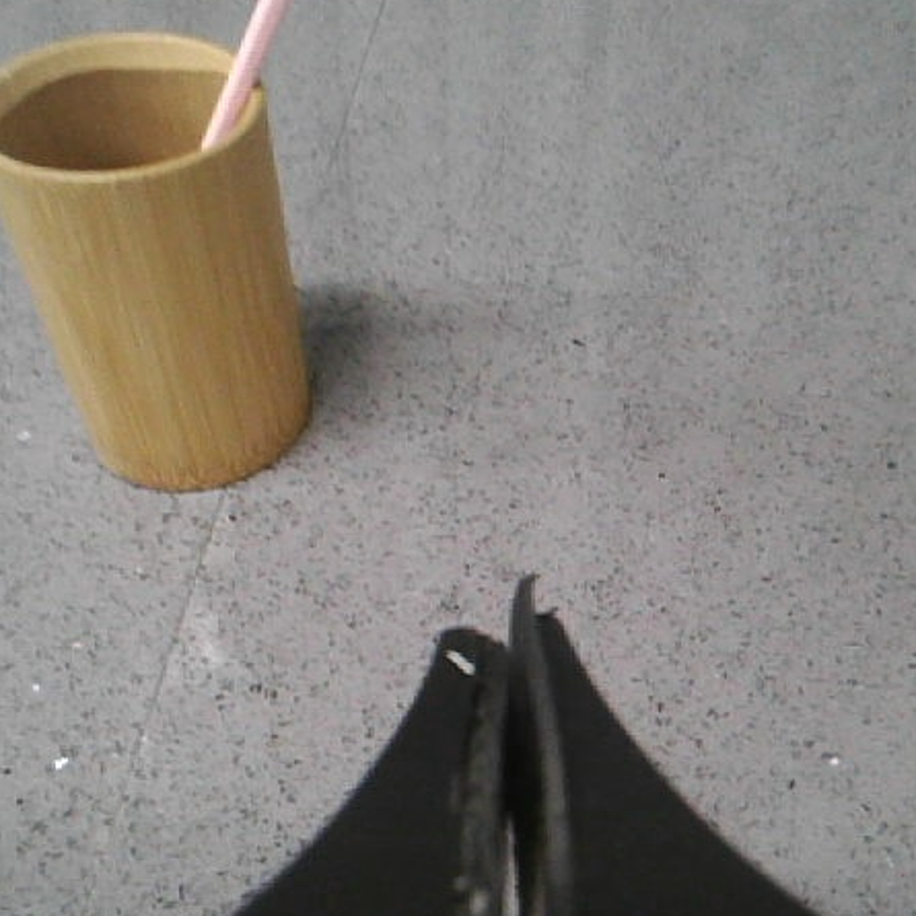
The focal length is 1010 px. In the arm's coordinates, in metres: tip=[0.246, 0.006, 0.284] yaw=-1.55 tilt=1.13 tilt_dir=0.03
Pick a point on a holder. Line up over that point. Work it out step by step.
Holder: at (153, 264)
Going straight down, the gripper lands: below the picture
Offset right in the picture ≈ -0.098 m
Offset up in the picture ≈ 0.176 m
Picture right, in the arm's axes = (cos(yaw), sin(yaw)) = (cos(-1.55), sin(-1.55)) = (0.021, -1.000)
Picture up, in the arm's axes = (-sin(yaw), cos(yaw)) = (1.000, 0.021)
Move = offset right × picture right + offset up × picture up = -0.098 × (0.021, -1.000) + 0.176 × (1.000, 0.021) = (0.174, 0.102) m
Target = tip + move = (0.246, 0.006) + (0.174, 0.102) = (0.420, 0.108) m
Length of the move = √(0.174² + 0.102²) = 0.202 m
Already lined up (within 0.02 m)? 0.202 ≥ 0.02, so no
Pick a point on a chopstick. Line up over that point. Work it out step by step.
Chopstick: at (256, 48)
Going straight down, the gripper lands: below the picture
Offset right in the picture ≈ -0.068 m
Offset up in the picture ≈ 0.221 m
Picture right, in the arm's axes = (cos(yaw), sin(yaw)) = (cos(-1.55), sin(-1.55)) = (0.021, -1.000)
Picture up, in the arm's axes = (-sin(yaw), cos(yaw)) = (1.000, 0.021)
Move = offset right × picture right + offset up × picture up = -0.068 × (0.021, -1.000) + 0.221 × (1.000, 0.021) = (0.220, 0.073) m
Target = tip + move = (0.246, 0.006) + (0.220, 0.073) = (0.466, 0.079) m
Length of the move = √(0.220² + 0.073²) = 0.232 m
Already lined up (within 0.02 m)? 0.232 ≥ 0.02, so no
